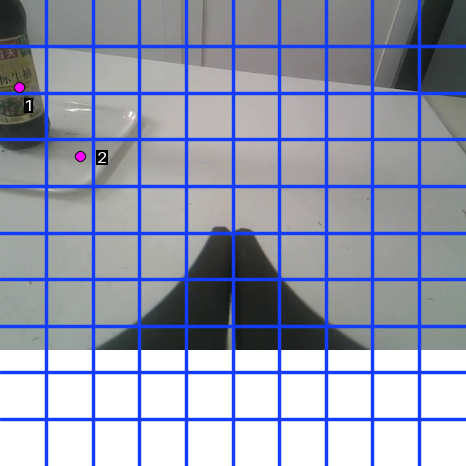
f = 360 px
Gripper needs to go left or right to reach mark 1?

left

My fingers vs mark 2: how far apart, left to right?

17.6 centimetres left

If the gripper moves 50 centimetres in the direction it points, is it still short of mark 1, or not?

nope

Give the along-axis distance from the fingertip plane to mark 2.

~30.3 centimetres

